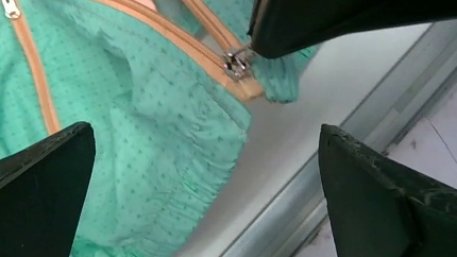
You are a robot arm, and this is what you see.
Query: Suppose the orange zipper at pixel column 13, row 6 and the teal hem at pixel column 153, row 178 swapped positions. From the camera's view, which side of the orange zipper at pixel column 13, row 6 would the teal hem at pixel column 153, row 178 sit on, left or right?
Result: left
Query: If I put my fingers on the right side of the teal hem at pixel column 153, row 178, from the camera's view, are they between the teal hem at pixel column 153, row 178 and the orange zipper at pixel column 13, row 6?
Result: no
